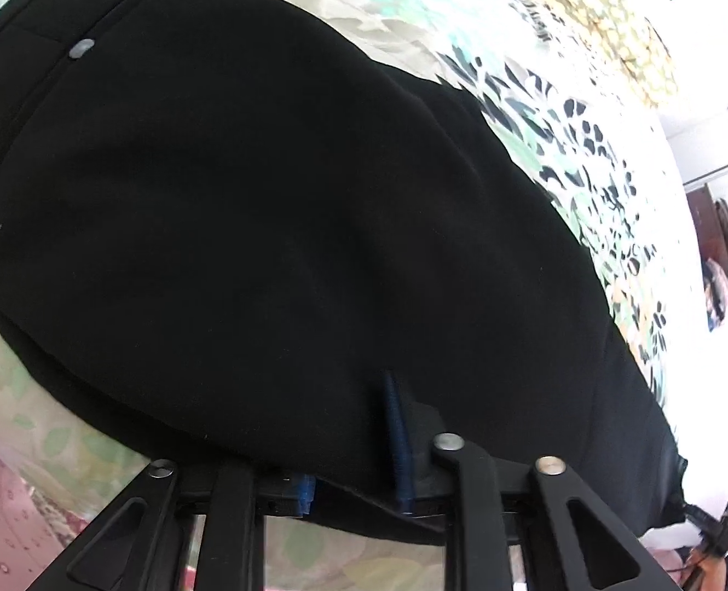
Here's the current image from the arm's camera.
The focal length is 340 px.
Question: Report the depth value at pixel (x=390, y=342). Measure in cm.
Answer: 13.6 cm.

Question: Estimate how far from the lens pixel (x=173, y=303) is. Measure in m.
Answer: 0.096 m.

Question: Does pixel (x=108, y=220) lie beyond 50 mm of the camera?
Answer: Yep.

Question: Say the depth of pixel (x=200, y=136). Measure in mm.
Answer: 108 mm.

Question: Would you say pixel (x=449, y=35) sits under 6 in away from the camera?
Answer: Nope.

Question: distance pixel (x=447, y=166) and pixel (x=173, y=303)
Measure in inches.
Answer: 5.5 in.

